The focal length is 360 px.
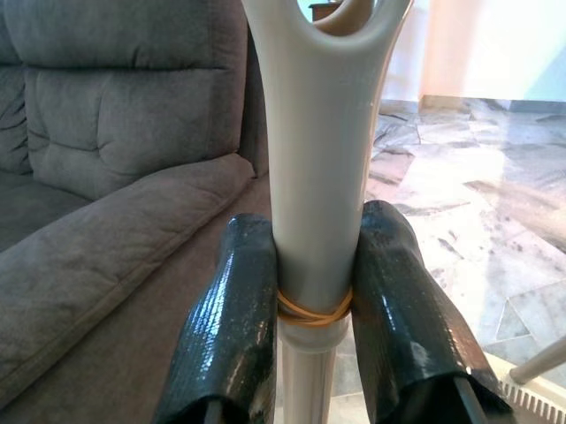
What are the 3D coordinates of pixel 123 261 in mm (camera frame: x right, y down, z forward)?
(-250, 77, 552)

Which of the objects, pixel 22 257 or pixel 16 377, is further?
pixel 22 257

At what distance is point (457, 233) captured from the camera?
1.37 m

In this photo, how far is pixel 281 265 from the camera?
84 mm

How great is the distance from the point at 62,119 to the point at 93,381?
0.69 m

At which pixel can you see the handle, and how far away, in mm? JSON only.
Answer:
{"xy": [317, 132], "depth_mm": 65}

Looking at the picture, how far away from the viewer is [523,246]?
50.17 inches

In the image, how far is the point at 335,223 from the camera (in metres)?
0.07

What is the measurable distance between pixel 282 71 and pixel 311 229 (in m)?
0.03

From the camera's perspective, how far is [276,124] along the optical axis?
0.224 feet

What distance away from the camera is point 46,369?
453mm

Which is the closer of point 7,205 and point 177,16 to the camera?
point 177,16

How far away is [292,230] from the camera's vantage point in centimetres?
7.7

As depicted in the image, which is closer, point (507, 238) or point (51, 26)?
point (51, 26)

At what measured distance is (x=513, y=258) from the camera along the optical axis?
4.029ft

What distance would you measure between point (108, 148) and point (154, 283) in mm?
409

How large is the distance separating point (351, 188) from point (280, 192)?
1.4 cm

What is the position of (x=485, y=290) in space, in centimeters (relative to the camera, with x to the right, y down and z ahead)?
(61.9, 24.7, 112.2)
